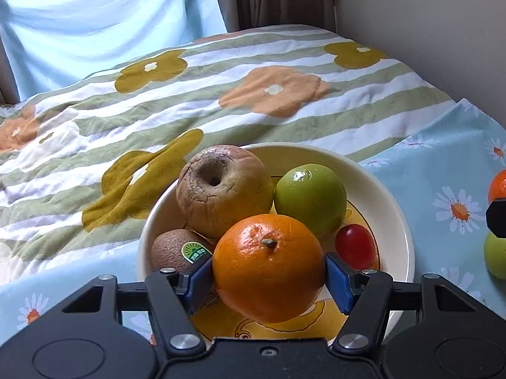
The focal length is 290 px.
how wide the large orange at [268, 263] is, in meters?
0.053 m.
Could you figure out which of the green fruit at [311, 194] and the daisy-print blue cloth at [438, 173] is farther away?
The daisy-print blue cloth.
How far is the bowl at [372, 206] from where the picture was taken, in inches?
8.7 in.
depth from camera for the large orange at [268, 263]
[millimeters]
122 mm.
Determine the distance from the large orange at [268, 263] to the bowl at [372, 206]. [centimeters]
13.1 cm.
